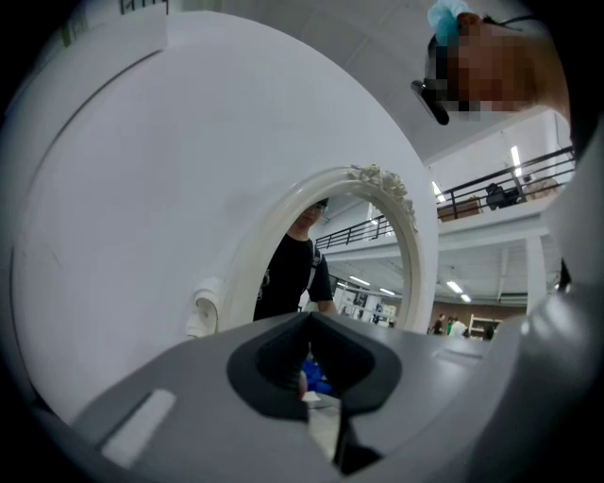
**Question:** Work out how far the spot at pixel (344, 184) is from the camera's viewpoint.
A. 1.125 m
B. 0.576 m
C. 0.295 m
**Answer:** C

**Question:** Work out how far the spot at pixel (403, 225) is from the camera's viewpoint.
A. 0.213 m
B. 0.394 m
C. 0.731 m
**Answer:** B

**Question:** Work out how far the spot at pixel (235, 239) is from the camera's viewpoint.
A. 0.217 m
B. 0.100 m
C. 0.468 m
D. 1.011 m
**Answer:** A

**Question:** Work out how far the spot at pixel (240, 249) is from the camera's viewpoint.
A. 0.919 m
B. 0.100 m
C. 0.210 m
D. 0.439 m
**Answer:** C

